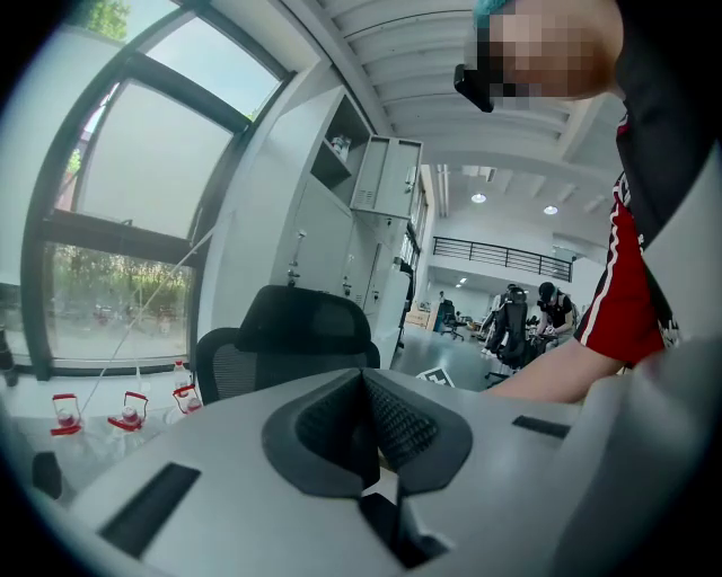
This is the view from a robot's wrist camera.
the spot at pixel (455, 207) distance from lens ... 561.5 cm
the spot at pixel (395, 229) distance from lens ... 121.0 cm
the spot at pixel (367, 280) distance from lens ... 95.9 cm
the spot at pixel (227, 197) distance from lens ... 73.0 cm
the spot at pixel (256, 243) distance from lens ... 48.1 cm
